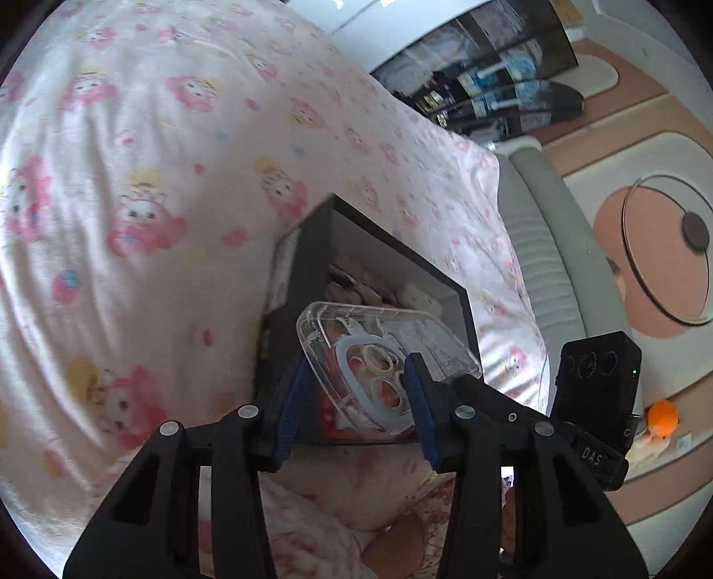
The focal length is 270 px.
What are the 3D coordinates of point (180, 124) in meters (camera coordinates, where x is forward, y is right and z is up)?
(0.240, -0.215, 0.206)

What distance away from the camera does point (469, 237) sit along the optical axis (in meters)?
0.798

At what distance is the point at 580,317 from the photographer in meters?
0.796

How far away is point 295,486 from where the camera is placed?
0.218 m

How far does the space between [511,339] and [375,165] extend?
0.550 meters

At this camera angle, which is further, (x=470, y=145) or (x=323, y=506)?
(x=470, y=145)

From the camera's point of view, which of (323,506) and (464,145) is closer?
(323,506)

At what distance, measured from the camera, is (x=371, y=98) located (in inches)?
29.79

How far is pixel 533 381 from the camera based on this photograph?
0.579 meters

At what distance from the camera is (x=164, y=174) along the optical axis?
0.219 meters

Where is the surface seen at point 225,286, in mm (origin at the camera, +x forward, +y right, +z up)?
(247, -127, 5)

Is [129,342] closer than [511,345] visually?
Yes

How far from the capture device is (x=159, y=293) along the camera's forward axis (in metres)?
0.197

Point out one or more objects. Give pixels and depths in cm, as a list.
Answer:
- bedsheet (178, 187): 23.0 cm

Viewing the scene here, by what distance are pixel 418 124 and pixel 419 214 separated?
0.656 meters

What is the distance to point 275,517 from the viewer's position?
0.617 feet

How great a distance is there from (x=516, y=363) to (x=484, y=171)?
95.0 centimetres

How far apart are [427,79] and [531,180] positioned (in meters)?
1.052
